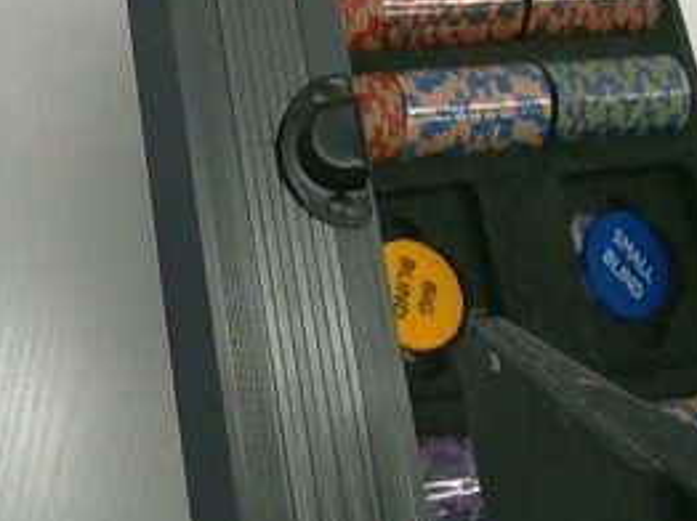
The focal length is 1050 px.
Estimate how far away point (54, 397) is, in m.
0.45
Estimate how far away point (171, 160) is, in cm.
22.2
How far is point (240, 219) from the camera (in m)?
0.22
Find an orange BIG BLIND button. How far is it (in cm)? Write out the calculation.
Pixel: (424, 280)
Endpoints: (418, 244), (435, 349)
Apparent size = sqrt((435 - 418)^2 + (349 - 244)^2) = 106 px
Physical size ≈ 4.6 cm
Distance from the camera = focal length * physical size / apparent size = 1050 * 4.6 / 106 = 45.6 cm
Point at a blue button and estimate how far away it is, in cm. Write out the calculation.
Pixel: (623, 253)
Endpoints: (626, 211), (626, 317)
Apparent size = 317 - 211 = 106 px
Physical size ≈ 4.9 cm
Distance from the camera = focal length * physical size / apparent size = 1050 * 4.9 / 106 = 48.5 cm
